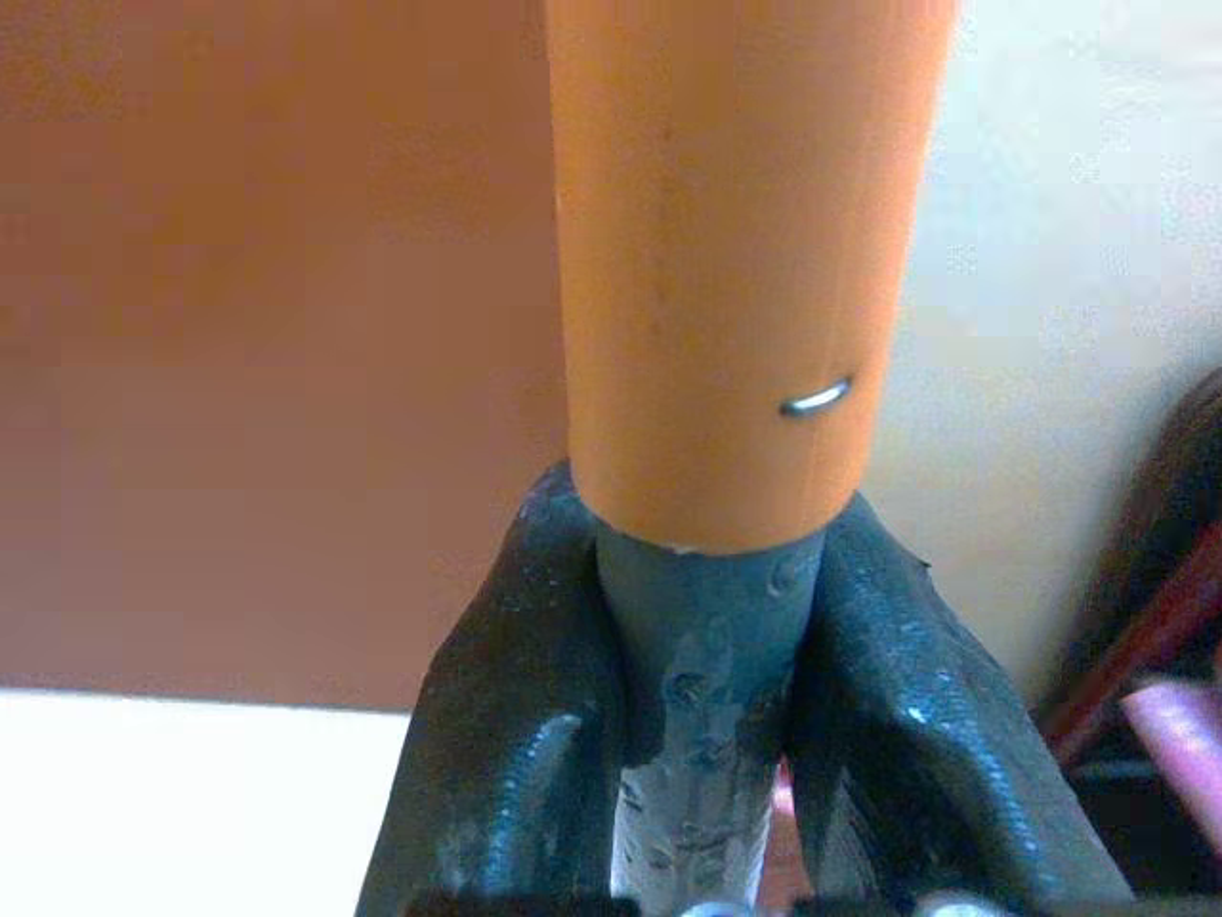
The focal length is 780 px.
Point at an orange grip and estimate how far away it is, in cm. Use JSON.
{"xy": [739, 142], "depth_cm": 5.2}
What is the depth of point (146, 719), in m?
0.866
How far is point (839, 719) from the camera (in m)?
0.064
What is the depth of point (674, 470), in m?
0.058
